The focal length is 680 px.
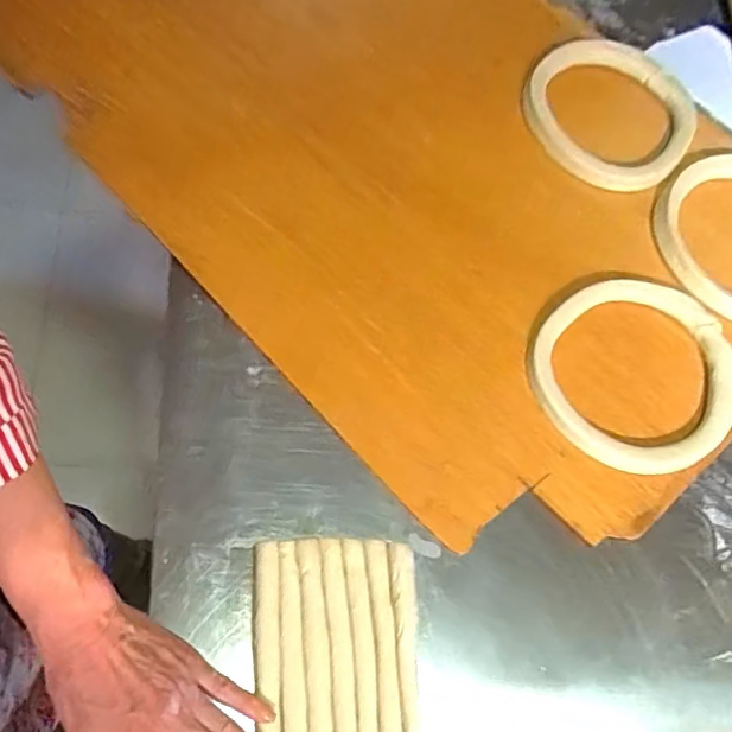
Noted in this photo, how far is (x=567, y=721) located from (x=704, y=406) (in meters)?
0.300

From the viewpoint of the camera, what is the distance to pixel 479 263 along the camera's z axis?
2.092ft

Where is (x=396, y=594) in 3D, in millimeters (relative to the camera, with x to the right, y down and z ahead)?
(22, 167, 477)

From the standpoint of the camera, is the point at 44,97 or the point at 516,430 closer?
the point at 516,430

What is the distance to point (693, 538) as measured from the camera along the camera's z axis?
0.565m

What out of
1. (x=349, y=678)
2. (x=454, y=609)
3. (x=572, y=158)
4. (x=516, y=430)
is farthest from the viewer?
(x=572, y=158)

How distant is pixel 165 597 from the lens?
0.463 m

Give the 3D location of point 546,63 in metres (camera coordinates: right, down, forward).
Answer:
(0.189, -0.319, 0.814)

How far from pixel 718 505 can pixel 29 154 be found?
1.821 meters

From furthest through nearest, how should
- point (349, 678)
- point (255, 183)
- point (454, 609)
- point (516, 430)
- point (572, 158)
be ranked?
point (572, 158), point (255, 183), point (516, 430), point (454, 609), point (349, 678)

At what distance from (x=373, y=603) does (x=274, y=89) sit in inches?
20.02

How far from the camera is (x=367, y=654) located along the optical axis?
45.6 cm

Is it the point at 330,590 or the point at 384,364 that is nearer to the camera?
the point at 330,590

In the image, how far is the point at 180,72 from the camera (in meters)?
0.693

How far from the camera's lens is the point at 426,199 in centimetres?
65.8

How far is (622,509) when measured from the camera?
55.9cm

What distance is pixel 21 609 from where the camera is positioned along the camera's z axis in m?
0.365

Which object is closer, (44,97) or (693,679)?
(693,679)

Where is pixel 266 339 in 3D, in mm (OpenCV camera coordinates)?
(-87, -20, 581)

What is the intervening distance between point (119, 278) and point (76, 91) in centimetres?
113.1

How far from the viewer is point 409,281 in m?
0.631

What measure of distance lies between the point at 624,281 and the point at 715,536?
0.242 metres

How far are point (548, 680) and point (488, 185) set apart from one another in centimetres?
44.1
